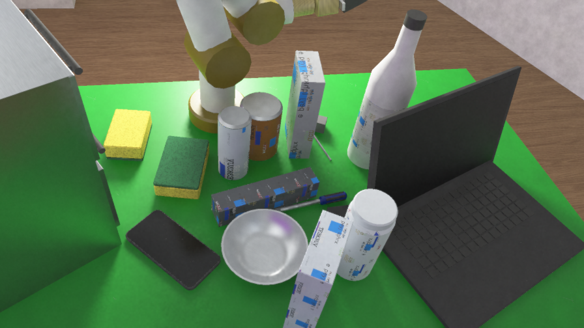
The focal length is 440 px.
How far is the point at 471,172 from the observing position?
0.848 metres

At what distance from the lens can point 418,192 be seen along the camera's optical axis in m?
0.774

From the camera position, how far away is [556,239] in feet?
2.512

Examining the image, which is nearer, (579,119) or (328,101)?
(328,101)

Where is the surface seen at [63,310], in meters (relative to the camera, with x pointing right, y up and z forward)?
(-0.309, -0.199, 0.598)

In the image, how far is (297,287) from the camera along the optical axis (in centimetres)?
51.6

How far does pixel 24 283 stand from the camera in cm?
58.3

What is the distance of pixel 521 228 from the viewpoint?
0.772 meters

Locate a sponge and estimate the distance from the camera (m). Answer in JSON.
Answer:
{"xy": [182, 167], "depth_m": 0.746}

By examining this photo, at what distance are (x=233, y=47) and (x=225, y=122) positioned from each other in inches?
5.30

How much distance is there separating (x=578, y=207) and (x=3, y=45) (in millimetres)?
2187

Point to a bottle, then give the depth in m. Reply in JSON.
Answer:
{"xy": [388, 88], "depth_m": 0.699}

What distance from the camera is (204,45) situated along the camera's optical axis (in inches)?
28.39

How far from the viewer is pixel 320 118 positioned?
2.889ft

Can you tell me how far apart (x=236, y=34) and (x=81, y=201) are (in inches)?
83.58

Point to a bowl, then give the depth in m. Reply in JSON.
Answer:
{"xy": [264, 246], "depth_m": 0.696}

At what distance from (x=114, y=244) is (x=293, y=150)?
34.3cm

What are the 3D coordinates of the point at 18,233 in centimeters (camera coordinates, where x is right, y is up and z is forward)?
(-32.3, -8.3, 52.2)

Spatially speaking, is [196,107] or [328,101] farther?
[328,101]

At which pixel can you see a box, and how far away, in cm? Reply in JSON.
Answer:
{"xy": [318, 271], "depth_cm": 49.2}

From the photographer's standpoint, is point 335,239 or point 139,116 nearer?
point 335,239
